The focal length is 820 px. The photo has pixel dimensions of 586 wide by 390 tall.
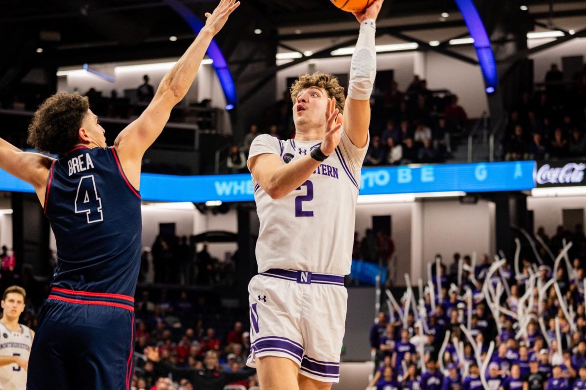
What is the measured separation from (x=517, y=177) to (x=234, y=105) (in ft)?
34.8

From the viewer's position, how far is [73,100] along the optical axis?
4215 mm

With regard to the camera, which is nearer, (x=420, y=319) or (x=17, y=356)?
(x=17, y=356)

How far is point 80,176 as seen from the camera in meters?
4.10

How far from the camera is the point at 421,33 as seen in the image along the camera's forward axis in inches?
1205

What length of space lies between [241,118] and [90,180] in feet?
83.1

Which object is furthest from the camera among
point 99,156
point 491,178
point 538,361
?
point 491,178

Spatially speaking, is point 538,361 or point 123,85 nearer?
point 538,361

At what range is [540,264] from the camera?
72.6 feet

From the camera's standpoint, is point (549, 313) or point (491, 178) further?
point (491, 178)

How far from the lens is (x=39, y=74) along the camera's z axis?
32.9 metres

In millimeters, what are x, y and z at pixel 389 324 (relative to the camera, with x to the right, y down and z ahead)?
(2296, 3059, 19484)

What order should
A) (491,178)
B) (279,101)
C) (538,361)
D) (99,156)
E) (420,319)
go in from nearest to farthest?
(99,156) → (538,361) → (420,319) → (491,178) → (279,101)

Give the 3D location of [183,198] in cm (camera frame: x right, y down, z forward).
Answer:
(-346, 10, 2597)

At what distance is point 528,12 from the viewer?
28938mm

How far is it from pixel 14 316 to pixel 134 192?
187 inches

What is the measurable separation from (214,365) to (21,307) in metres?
8.74

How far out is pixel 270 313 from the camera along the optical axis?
4.67 metres

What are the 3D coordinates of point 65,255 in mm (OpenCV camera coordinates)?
(-1120, 300, 4055)

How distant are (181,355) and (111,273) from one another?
712 inches

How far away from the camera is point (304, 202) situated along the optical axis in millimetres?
4805

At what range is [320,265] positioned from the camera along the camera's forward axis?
474 centimetres

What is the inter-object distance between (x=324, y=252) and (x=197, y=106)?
998 inches
